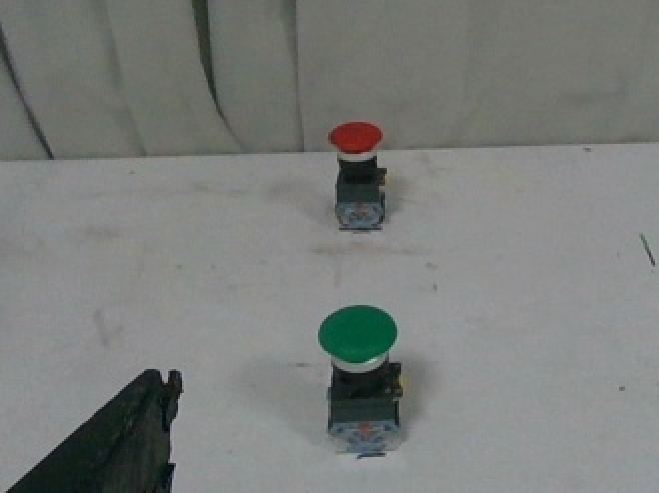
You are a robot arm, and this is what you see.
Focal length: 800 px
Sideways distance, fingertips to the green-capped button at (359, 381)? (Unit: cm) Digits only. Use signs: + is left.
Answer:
3.0
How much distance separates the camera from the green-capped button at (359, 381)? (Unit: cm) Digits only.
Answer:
39.8
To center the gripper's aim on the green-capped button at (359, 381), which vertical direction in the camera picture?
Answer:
down
